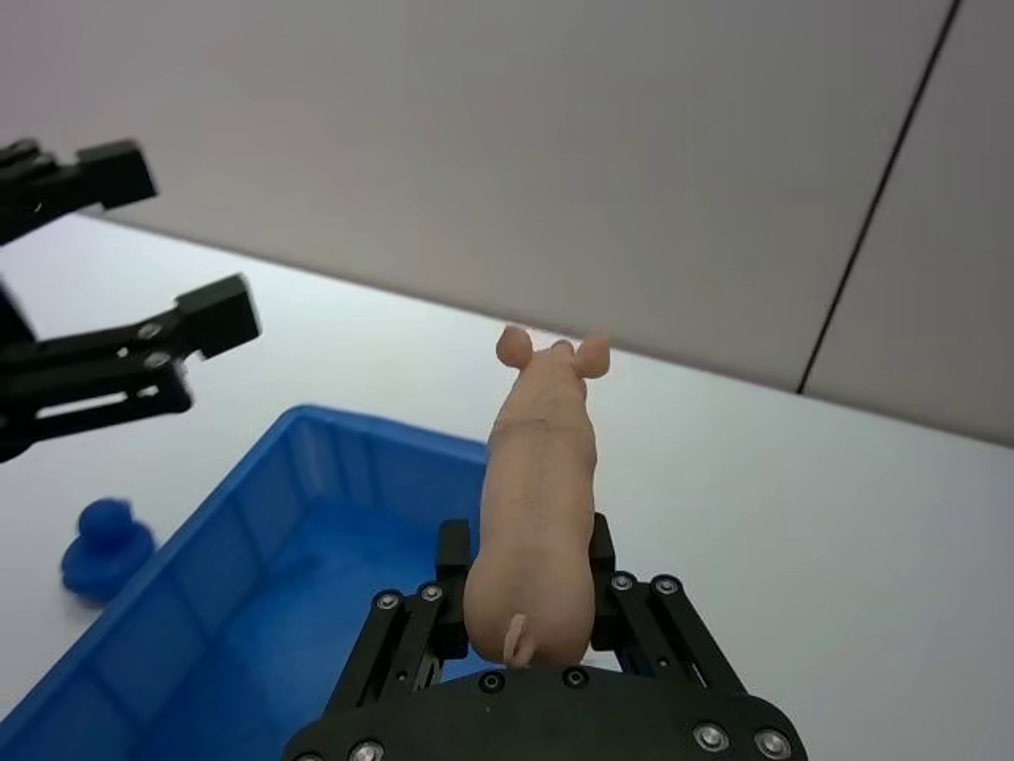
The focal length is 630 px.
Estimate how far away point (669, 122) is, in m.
0.430
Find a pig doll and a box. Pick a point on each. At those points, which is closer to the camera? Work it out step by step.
Pig doll: at (539, 493), depth ≈ 14.8 cm
Box: at (240, 531), depth ≈ 33.1 cm
Depths: 14.8 < 33.1
Closer: pig doll
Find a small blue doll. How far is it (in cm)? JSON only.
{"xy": [103, 544], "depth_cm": 34.2}
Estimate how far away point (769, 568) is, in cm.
37.1
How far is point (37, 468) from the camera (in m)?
0.423
